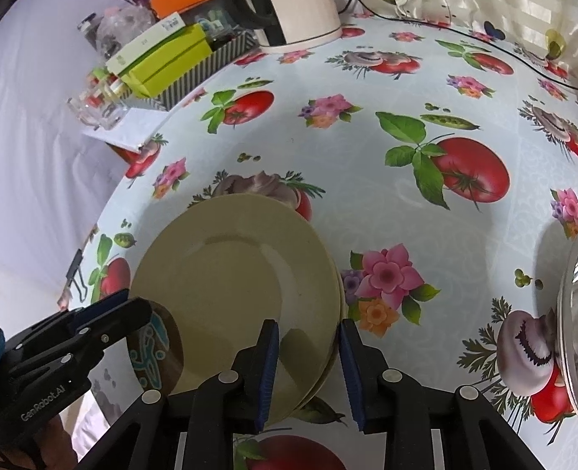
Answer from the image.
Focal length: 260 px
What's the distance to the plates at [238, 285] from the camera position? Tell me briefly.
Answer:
14.6 cm from the camera.
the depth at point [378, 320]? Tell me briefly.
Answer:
I'd estimate 13.5 cm.
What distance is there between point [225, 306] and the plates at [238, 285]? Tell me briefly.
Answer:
~1.5 cm
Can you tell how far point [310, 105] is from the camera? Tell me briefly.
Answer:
Around 24.2 cm.
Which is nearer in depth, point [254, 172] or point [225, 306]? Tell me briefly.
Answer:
Point [225, 306] sits closer.
